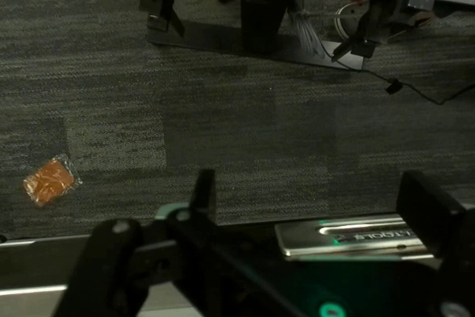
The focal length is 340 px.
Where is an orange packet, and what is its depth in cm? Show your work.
Location: (49, 181)
Edges: (28, 195), (72, 167)
Size in the image = sqrt((72 - 28)**2 + (195 - 167)**2) = 52 px
True size ~ 18.9 cm
Depth = focal length * true size / size in the image = 340 * 18.9 / 52 = 123.6 cm
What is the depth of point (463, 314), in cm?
6.7
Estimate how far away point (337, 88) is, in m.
1.138
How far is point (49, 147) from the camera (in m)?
1.169
